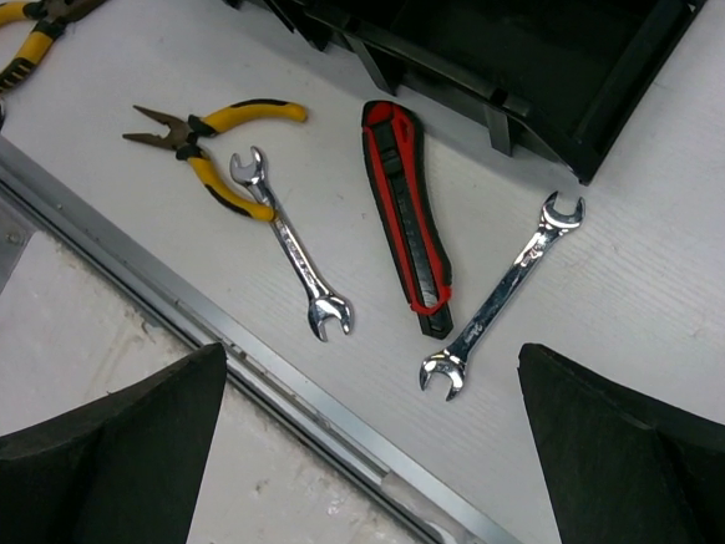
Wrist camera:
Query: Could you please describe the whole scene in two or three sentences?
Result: Several hand tools lie on a white surface: two shiny open-ended wrenches, a red and black utility knife, and pliers with yellow and black handles, with another yellow-handled tool partly visible at the top left. A black plastic tray or bin sits at the top, and a metal rail runs diagonally along the lower left. Two dark gripper fingers reach in from the bottom corners.
Query: Find the depth of the red-black utility knife at (407,214).
Result: 305 mm
Query: Which is further into the scene, the spot at pixel (706,159) or the shorter wrench at (289,245)?
Result: the shorter wrench at (289,245)
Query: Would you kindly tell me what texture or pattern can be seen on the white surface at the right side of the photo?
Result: It has faint, fine streaks that look like a light wood grain.
Query: Distance between the red-black utility knife at (407,214) and the shorter wrench at (289,245) please
Result: 89 mm
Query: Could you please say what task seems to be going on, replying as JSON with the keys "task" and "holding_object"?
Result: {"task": "apparently picking up or sorting hand tools, possibly into the black bin", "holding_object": false}
Query: Next, the distance between the black tray at (619,90) and the longer wrench at (501,295).
Result: 128 mm
